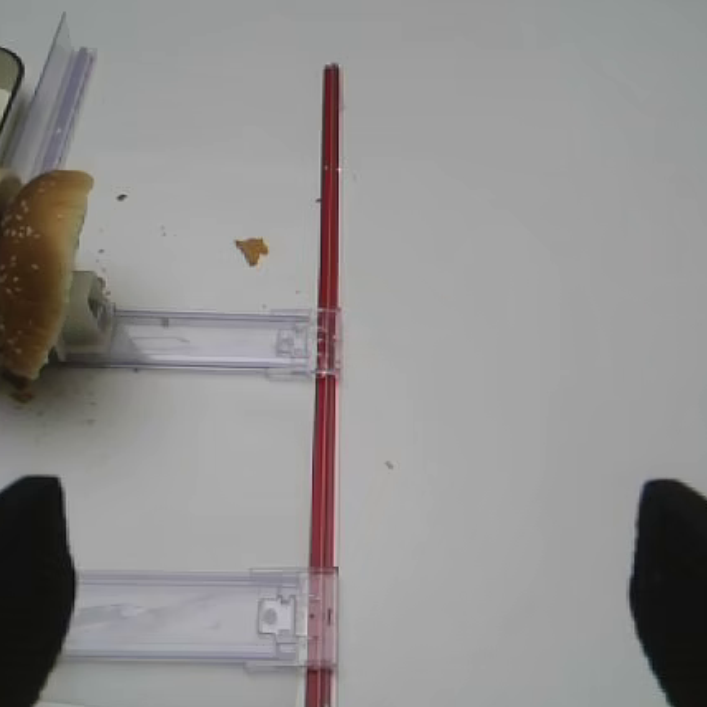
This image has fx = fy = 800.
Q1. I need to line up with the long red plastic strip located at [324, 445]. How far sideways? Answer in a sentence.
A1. The side offset from the fingertips to the long red plastic strip located at [324, 445] works out to 1.2 cm to the left.

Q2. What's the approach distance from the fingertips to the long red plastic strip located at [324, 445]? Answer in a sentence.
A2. The axial distance from the jaws to the long red plastic strip located at [324, 445] is 23.0 cm.

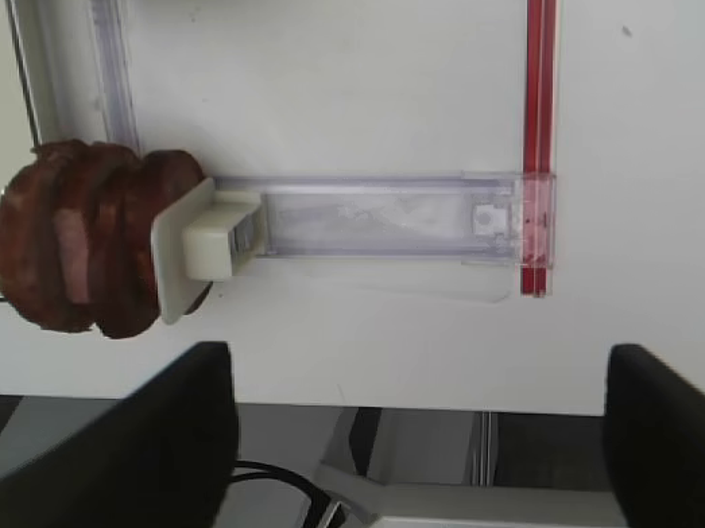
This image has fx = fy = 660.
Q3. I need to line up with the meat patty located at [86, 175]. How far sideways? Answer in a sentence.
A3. The side offset from the fingertips to the meat patty located at [86, 175] works out to 11.1 cm to the left.

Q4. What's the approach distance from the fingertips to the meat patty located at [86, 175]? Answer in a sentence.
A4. The axial distance from the jaws to the meat patty located at [86, 175] is 11.3 cm.

